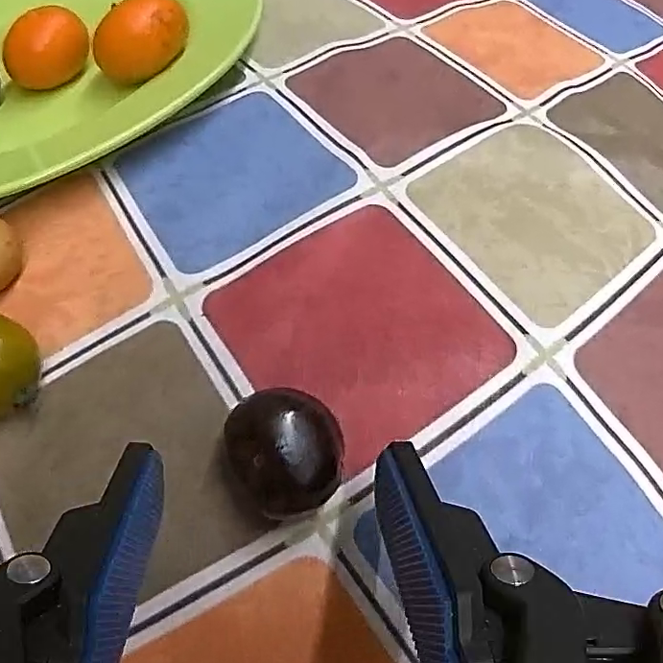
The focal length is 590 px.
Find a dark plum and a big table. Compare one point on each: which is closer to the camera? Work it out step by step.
Dark plum: at (285, 453), depth ≈ 12.0 cm
Big table: at (597, 232), depth ≈ 17.0 cm
Compare the depths: 12.0 < 17.0
Answer: dark plum
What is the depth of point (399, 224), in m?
0.179
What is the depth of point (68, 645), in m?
0.065
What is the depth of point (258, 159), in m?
0.202
